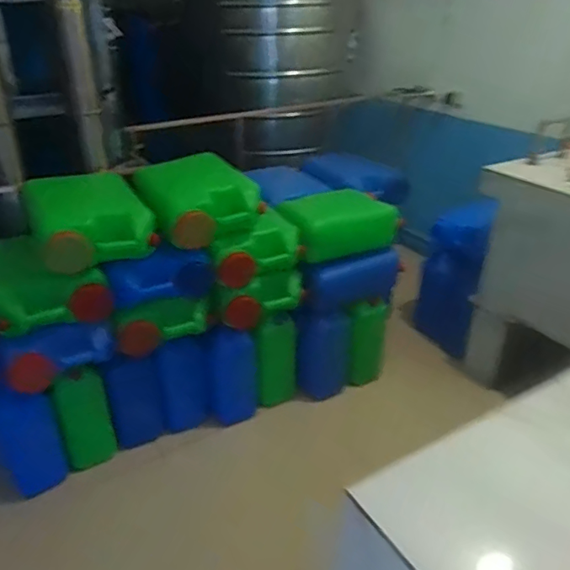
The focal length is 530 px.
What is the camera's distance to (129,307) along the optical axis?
165.0cm

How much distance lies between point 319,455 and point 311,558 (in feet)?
0.88

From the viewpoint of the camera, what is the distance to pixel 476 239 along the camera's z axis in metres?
2.17

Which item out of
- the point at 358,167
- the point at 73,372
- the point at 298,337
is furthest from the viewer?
the point at 358,167

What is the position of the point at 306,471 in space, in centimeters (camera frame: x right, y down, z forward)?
(6.1, 52.3, 148.6)

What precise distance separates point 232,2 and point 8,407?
2.05 m

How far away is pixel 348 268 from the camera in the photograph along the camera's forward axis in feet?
6.55

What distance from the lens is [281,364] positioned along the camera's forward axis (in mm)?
2007

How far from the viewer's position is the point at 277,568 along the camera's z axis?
140.7 centimetres

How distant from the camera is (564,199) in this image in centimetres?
187.9

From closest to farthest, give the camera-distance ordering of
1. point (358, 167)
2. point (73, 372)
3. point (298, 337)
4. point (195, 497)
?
1. point (195, 497)
2. point (73, 372)
3. point (298, 337)
4. point (358, 167)

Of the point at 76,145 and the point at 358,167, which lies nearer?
the point at 76,145

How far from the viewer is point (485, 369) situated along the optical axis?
223.4 centimetres

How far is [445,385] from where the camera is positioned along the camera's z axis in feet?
7.33

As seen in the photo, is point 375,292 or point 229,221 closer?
point 229,221

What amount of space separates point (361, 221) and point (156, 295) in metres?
0.77

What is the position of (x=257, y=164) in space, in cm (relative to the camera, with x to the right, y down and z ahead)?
(-13.1, -56.6, 250.3)

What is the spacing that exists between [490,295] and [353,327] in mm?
577

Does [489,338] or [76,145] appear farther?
[489,338]

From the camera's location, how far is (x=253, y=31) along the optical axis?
2.70 metres

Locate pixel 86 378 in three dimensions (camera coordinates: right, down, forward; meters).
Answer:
(-0.653, 0.307, 1.736)

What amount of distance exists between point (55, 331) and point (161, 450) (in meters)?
0.58

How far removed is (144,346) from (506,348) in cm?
141.9
